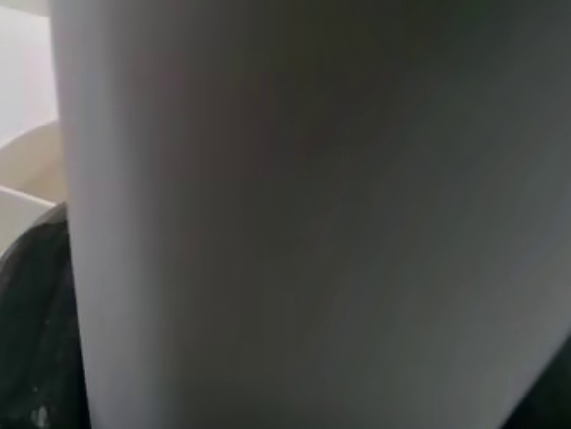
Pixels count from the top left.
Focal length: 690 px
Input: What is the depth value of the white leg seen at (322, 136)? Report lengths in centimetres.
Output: Depth: 5.2 centimetres.
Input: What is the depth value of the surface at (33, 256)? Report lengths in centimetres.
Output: Depth: 6.6 centimetres.
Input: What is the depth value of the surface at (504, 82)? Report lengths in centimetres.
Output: Depth: 5.0 centimetres.
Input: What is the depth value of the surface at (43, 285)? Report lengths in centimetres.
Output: Depth: 6.4 centimetres.
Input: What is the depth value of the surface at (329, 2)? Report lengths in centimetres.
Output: Depth: 4.6 centimetres.
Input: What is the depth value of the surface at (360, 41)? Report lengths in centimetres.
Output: Depth: 4.8 centimetres.
